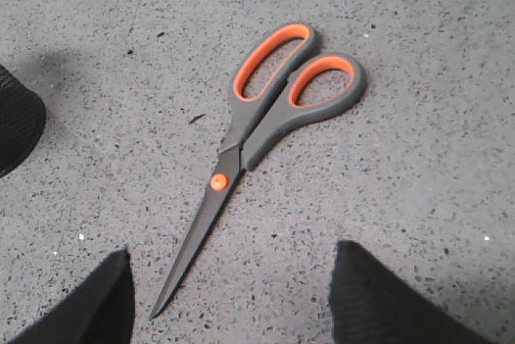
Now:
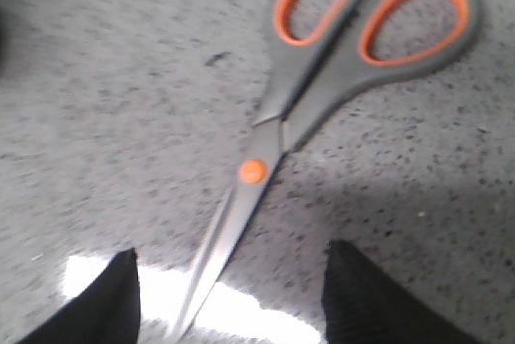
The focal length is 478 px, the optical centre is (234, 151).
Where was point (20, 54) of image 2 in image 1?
[59, 127]
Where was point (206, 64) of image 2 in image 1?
[189, 122]
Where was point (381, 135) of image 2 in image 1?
[308, 156]
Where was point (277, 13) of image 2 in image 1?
[235, 84]
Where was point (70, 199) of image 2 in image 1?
[85, 219]
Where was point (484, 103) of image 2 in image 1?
[374, 130]
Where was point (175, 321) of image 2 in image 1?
[158, 298]
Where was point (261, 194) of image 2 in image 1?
[225, 198]
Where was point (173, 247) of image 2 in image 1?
[160, 244]
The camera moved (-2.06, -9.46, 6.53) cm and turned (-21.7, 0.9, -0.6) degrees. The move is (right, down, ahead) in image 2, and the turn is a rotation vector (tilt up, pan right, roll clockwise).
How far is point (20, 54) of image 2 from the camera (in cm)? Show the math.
Same point in image 1: (59, 127)
Lens distortion: small
Corrected for the turn = (59, 127) rotated by (21.7, -0.9, 0.6) degrees = (34, -71)
Parallax in y = -71 - 54 = -125 px
Pixels from centre = -71 - 151 = -222 px
Depth = (focal length * move down - pixels from centre * move ahead) / parallax = (478 * (-9.46) - (-222) * 6.53) / (-125) = (-4521.88 - (-1449.66)) / (-125) = -3072.22 / (-125) = 24.6 cm
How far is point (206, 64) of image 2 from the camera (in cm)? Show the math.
Same point in image 1: (189, 122)
Lens distortion: small
Corrected for the turn = (189, 122) rotated by (21.7, -0.9, 0.6) degrees = (178, -74)
Parallax in y = -74 - 64 = -138 px
Pixels from centre = -74 - 151 = -225 px
Depth = (focal length * move down - pixels from centre * move ahead) / parallax = (478 * (-9.46) - (-225) * 6.53) / (-138) = (-4521.88 - (-1469.25)) / (-138) = -3052.63 / (-138) = 22.1 cm
